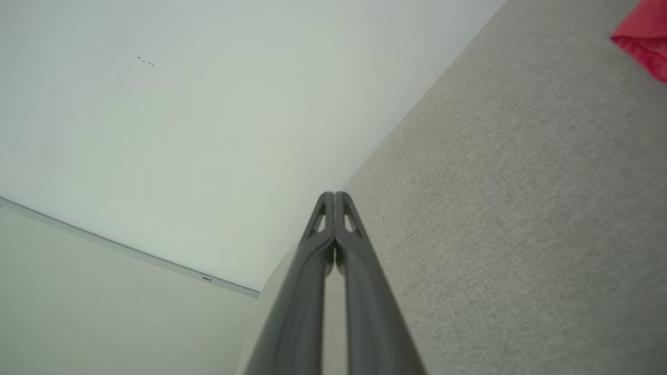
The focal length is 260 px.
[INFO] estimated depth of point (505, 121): 22 cm
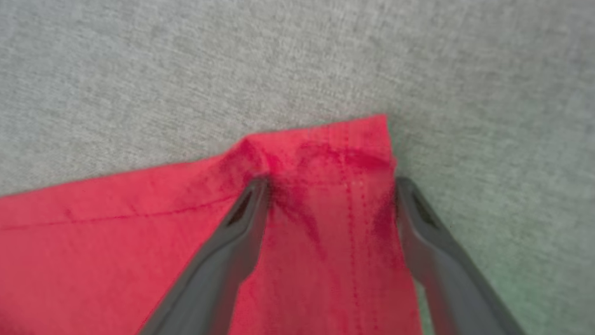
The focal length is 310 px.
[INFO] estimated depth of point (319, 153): 9 cm
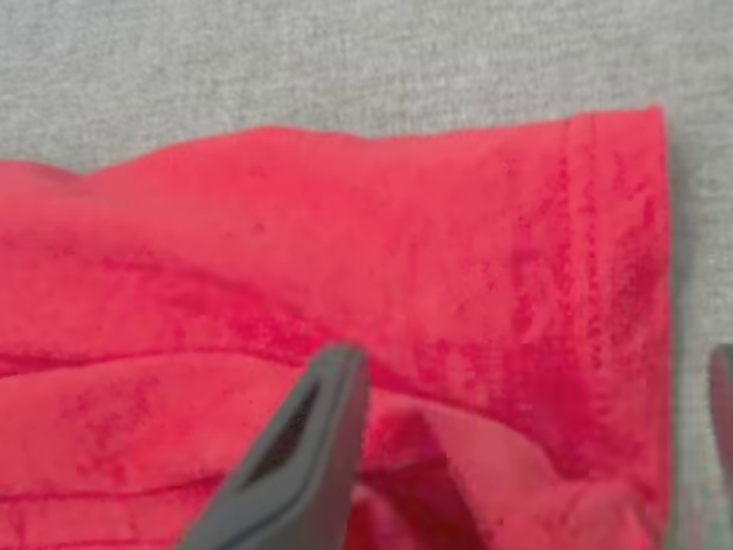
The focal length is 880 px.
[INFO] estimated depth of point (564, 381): 14 cm
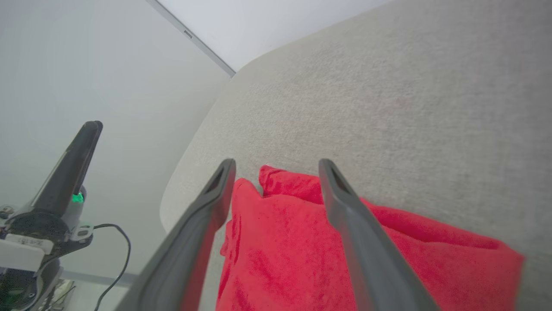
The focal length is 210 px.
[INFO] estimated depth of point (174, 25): 84 cm
